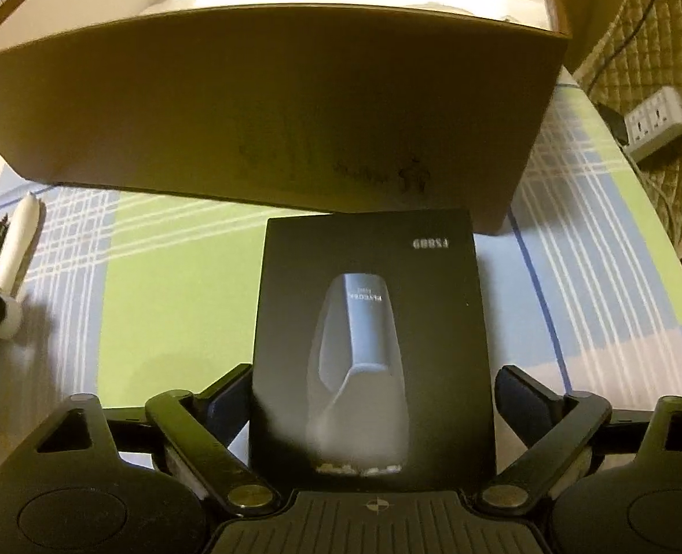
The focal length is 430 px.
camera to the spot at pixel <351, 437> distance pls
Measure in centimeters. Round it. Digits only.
11
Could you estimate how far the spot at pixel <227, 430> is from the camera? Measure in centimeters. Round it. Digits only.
11
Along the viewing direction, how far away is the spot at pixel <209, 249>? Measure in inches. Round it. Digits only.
9
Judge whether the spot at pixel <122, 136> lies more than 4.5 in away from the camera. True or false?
true
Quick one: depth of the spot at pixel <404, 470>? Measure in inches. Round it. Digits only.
4
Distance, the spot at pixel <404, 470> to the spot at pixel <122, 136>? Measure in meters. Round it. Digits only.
0.20
